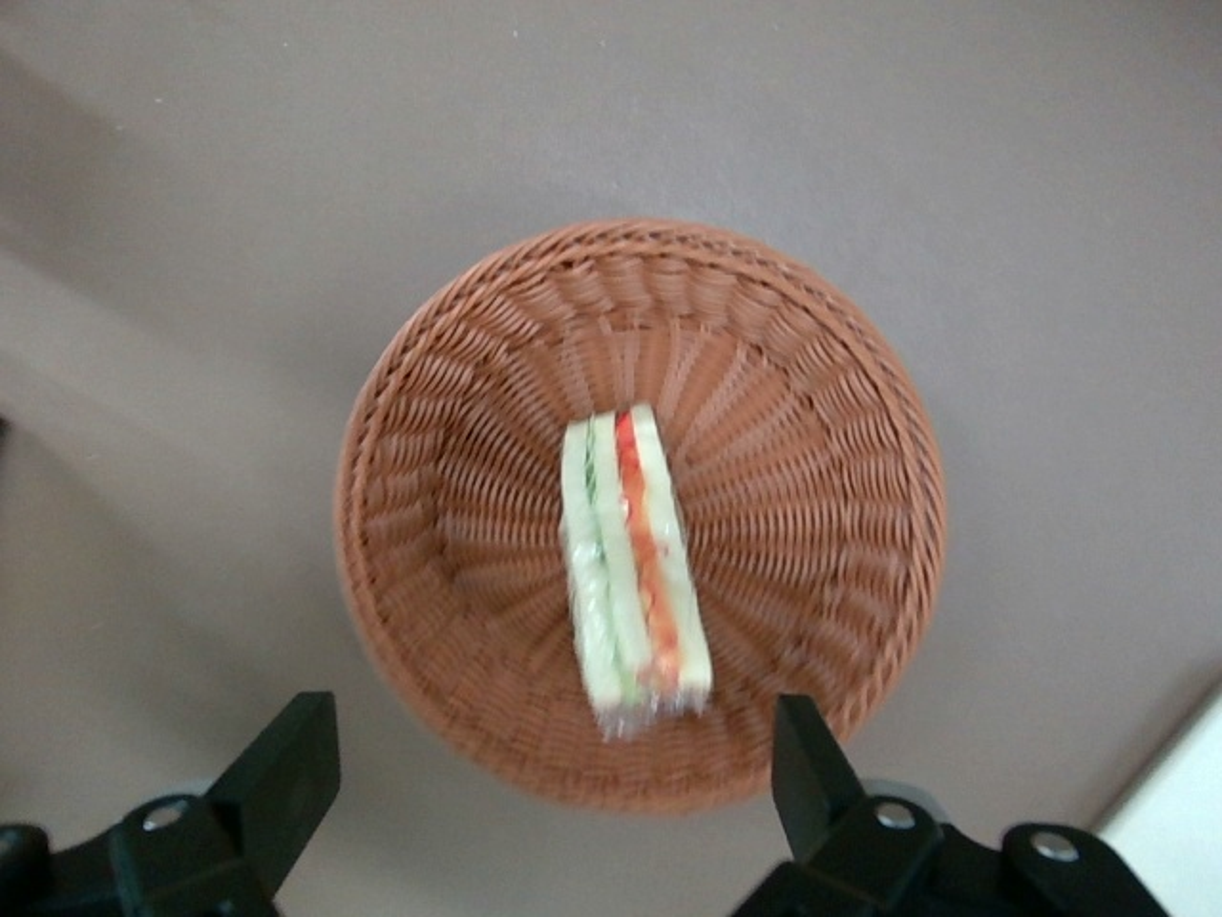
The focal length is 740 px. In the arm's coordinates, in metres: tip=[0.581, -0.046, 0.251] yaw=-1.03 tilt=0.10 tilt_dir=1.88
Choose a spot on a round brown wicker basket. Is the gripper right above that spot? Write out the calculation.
Round brown wicker basket: at (791, 419)
Where the gripper would land: (621, 538)
Error right in the image ≈ 0.081 m
Error up in the image ≈ 0.046 m
Image right, in the arm's axes = (cos(yaw), sin(yaw)) = (cos(-1.03), sin(-1.03)) = (0.515, -0.857)
Image up, in the arm's axes = (-sin(yaw), cos(yaw)) = (0.857, 0.515)
Move = error right × image right + error up × image up = 0.081 × (0.515, -0.857) + 0.046 × (0.857, 0.515) = (0.081, -0.046) m
Target = tip + move = (0.581, -0.046) + (0.081, -0.046) = (0.662, -0.092) m
Length of the move = √(0.081² + (-0.046)²) = 0.093 m
Lined up (within 0.02 m)? 0.093 ≥ 0.02, so no
